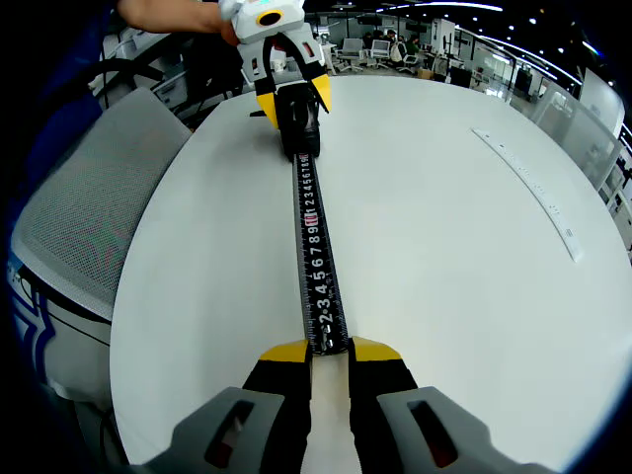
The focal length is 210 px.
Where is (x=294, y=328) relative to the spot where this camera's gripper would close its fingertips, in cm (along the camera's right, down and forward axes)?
(-2.4, -0.2, 1.0)

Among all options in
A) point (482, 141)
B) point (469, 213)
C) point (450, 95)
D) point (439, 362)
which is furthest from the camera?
point (450, 95)

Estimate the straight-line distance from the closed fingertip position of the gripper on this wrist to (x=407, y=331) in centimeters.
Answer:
5.3

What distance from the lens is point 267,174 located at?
0.761 ft

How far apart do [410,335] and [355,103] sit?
410 mm

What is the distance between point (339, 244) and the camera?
0.558 feet

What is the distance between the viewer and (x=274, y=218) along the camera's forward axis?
19.2 centimetres

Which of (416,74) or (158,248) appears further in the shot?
(416,74)

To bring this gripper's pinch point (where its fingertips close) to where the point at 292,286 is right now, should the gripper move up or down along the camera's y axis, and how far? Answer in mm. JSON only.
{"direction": "up", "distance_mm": 29}

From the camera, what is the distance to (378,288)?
0.481ft

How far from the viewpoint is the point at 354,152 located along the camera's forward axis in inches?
9.52

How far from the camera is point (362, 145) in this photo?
25.1 centimetres

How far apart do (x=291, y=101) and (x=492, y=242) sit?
0.834 ft

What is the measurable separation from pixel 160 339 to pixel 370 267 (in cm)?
19.6

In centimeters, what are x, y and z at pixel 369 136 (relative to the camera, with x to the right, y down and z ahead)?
(6.4, -14.8, 26.4)

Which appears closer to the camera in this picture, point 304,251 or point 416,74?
point 304,251

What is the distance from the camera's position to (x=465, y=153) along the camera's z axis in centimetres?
24.0

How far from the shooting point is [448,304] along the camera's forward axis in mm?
133

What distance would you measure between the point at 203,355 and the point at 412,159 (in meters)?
0.295

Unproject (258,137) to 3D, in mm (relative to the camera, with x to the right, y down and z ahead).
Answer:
(-105, -166, 293)

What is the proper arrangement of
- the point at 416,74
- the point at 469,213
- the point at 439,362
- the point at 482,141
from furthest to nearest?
the point at 416,74 > the point at 482,141 > the point at 469,213 > the point at 439,362

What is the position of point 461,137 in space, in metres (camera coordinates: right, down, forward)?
(0.233, -0.177, 0.267)

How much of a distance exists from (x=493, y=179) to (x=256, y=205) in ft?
0.994

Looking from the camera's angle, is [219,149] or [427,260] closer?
[427,260]

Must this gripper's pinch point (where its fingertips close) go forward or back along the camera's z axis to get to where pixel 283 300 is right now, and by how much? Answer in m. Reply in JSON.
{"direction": "forward", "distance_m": 0.022}

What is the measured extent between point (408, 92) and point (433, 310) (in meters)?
0.531

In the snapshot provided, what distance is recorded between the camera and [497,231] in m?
0.163
